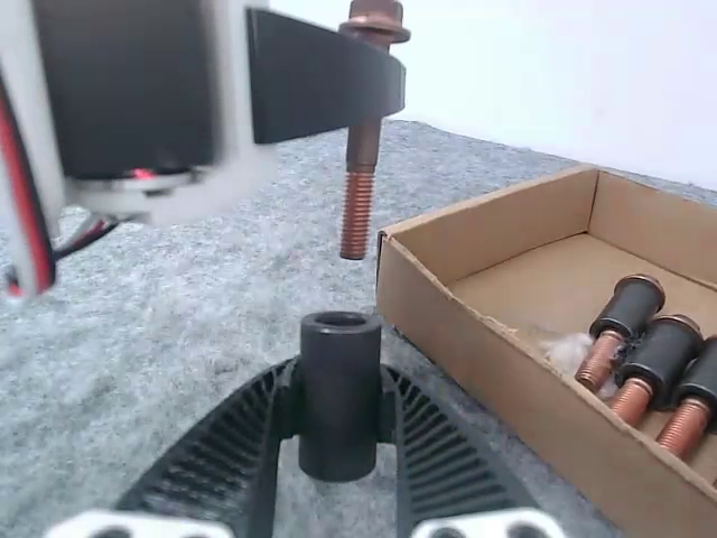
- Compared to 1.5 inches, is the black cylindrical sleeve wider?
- no
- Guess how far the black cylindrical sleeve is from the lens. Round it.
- 5 inches
